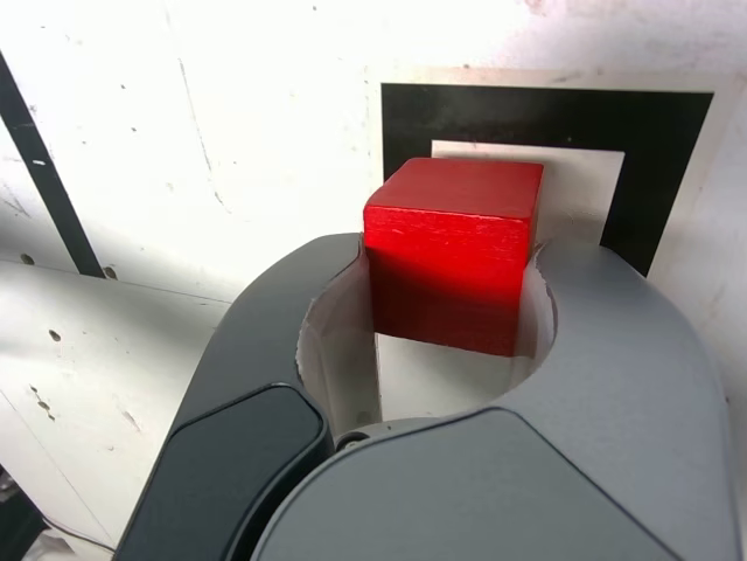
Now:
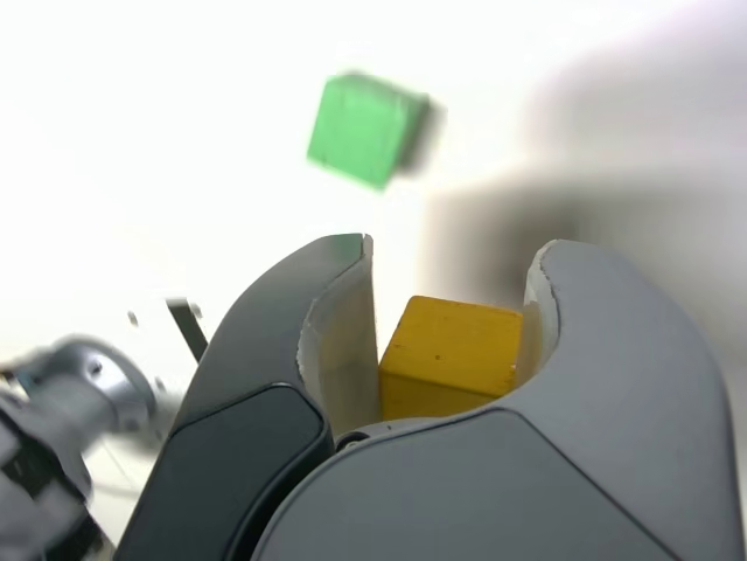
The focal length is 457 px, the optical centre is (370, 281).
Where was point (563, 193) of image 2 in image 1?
out of view
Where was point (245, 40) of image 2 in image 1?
out of view
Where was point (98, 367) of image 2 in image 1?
out of view
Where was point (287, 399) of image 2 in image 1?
on the gripper
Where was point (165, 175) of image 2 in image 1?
out of view
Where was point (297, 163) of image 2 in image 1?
out of view
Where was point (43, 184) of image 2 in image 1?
out of view
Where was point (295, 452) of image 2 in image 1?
on the gripper
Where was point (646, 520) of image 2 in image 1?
on the gripper
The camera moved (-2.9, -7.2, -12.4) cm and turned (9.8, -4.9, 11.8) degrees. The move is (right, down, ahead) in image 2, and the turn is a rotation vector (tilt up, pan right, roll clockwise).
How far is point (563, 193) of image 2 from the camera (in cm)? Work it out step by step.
Match in image 1: out of view, so can't triangulate
Depth ≈ 22.4 cm
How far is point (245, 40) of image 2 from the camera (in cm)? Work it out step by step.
Match in image 1: out of view, so can't triangulate
Depth ≈ 23.0 cm
